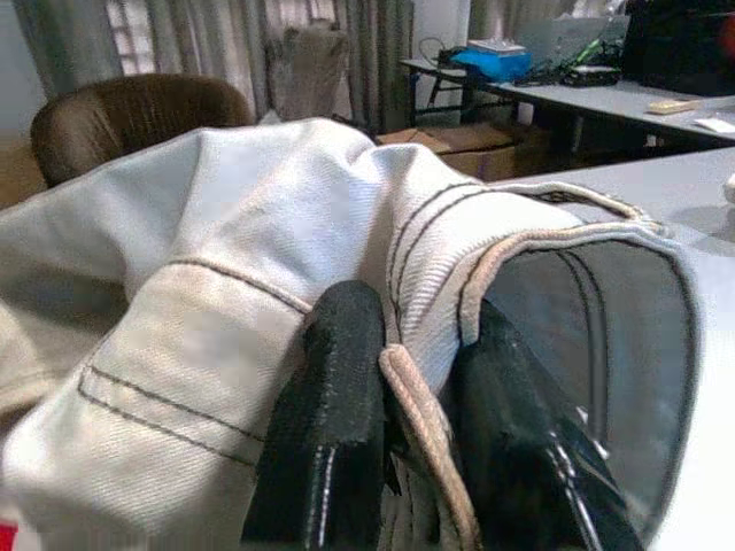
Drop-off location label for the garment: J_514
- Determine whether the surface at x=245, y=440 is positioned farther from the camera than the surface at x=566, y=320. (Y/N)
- N
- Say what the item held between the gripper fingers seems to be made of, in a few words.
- Woven fabric, likely denim
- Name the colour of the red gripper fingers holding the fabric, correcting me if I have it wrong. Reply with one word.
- Black
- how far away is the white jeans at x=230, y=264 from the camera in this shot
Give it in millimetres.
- 97 mm
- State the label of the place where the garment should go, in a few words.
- J_514
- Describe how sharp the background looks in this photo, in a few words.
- Slightly soft and grainy
